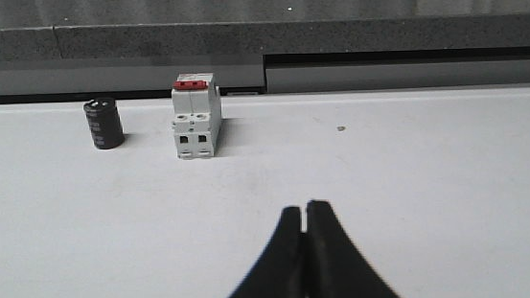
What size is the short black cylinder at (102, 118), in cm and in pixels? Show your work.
True size ≈ 5.2 cm
Endpoints: (97, 98), (111, 147)
Apparent size = √((111 - 97)² + (147 - 98)²) = 51 px
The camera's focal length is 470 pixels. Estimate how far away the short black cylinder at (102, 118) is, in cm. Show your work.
Distance from the camera = focal length · true size / apparent size = 470 · 5.2 / 51 = 47.9 cm
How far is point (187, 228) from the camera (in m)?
0.377
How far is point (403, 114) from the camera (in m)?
0.533
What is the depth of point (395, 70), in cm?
57.6
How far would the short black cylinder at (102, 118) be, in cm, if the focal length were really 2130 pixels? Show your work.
Distance from the camera = focal length · true size / apparent size = 2130 · 5.2 / 51 = 217.2 cm
